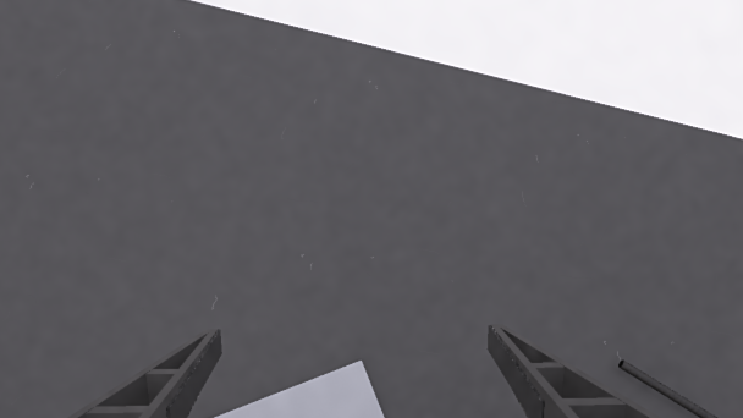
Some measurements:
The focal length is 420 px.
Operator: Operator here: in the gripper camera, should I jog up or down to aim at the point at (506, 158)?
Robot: up
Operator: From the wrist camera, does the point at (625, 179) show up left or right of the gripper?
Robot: right
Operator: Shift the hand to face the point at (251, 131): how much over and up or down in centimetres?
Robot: left by 7.9 / up by 5.7
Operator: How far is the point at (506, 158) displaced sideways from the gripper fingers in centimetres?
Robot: right by 12.7
